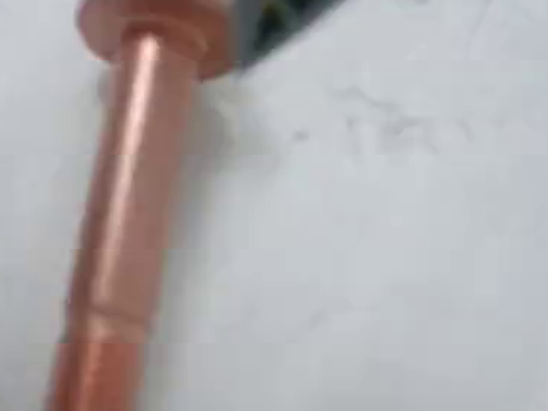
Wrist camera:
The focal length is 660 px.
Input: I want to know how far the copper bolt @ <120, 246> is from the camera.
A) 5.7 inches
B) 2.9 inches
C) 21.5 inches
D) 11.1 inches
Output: A
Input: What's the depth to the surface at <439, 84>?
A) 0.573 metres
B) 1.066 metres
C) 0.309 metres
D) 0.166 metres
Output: D
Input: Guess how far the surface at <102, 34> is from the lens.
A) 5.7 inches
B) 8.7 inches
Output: A
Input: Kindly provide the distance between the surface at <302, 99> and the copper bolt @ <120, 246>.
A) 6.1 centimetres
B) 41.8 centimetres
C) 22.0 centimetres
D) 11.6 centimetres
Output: A
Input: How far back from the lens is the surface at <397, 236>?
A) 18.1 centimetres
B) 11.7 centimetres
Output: A
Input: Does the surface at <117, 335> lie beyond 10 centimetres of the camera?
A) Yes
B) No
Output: A
